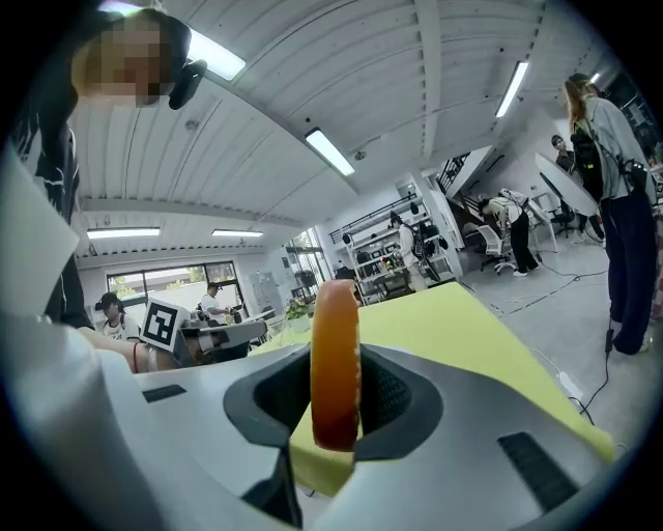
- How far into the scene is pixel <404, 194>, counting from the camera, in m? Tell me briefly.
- It's roughly 5.30 meters from the lens.
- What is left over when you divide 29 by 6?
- A remainder of 5
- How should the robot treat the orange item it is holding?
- Hold it with a gentle, steady grip so it isn't squashed or dropped.
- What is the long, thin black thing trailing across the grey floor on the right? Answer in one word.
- Cable
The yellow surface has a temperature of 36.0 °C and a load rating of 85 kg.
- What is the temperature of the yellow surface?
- The yellow surface has a temperature of 36.0 °C.
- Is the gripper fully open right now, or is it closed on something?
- It looks closed on an orange, rounded object held upright between its jaws.
